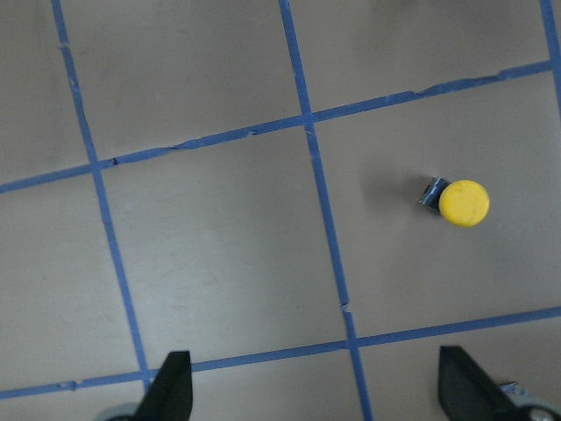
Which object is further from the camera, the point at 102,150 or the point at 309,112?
the point at 102,150

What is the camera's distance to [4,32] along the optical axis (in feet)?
1.45

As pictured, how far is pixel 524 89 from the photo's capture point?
15.17 inches

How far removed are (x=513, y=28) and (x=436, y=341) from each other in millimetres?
314

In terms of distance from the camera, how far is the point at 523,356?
412 mm

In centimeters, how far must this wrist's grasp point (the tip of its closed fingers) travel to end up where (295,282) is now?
27.3

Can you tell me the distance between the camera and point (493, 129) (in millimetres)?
393

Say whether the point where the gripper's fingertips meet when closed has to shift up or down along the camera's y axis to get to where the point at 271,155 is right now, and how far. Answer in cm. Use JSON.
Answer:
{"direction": "up", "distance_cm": 11.4}

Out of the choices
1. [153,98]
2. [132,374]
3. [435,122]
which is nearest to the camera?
[435,122]

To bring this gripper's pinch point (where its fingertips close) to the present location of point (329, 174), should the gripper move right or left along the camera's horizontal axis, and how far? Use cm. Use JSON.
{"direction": "right", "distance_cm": 3.6}

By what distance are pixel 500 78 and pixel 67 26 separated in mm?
444

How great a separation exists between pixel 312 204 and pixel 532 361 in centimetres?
27.4

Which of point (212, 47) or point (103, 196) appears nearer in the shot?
point (212, 47)

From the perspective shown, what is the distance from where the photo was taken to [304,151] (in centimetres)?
41.6

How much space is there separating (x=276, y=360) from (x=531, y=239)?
0.29m

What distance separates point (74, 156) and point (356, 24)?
0.33 m

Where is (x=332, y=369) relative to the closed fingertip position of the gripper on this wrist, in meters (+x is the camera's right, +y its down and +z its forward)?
(0.042, 0.113, 0.277)

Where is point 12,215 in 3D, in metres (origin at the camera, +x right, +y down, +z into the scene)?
(-0.307, 0.005, 0.463)

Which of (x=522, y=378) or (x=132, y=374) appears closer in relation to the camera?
(x=522, y=378)

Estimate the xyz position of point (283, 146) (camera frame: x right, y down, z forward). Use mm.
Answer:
(1, -66, 418)

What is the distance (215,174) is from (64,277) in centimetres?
21.4

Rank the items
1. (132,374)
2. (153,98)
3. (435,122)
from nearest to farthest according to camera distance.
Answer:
(435,122) → (153,98) → (132,374)

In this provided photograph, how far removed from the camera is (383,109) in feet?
1.32

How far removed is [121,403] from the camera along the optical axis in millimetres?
472

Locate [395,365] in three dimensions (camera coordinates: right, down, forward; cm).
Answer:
(11.9, 16.3, 42.9)

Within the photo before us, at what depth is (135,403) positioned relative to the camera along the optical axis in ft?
1.54

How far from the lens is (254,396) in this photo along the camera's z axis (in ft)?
1.48
